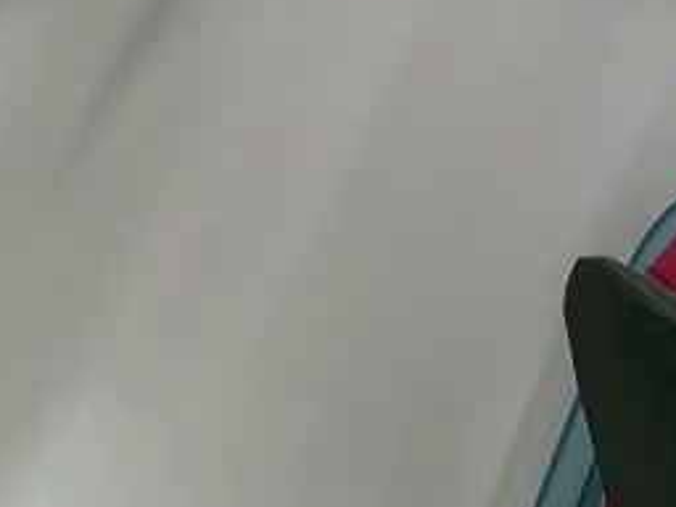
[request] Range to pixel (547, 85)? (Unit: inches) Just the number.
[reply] 20.3
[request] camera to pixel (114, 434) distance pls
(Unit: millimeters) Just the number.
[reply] 488
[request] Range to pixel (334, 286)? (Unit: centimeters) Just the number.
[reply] 49.6
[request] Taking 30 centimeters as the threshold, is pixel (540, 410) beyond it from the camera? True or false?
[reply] True.
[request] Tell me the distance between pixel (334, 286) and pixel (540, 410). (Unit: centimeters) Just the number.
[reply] 10.9
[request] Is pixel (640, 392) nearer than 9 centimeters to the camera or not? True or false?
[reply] False.
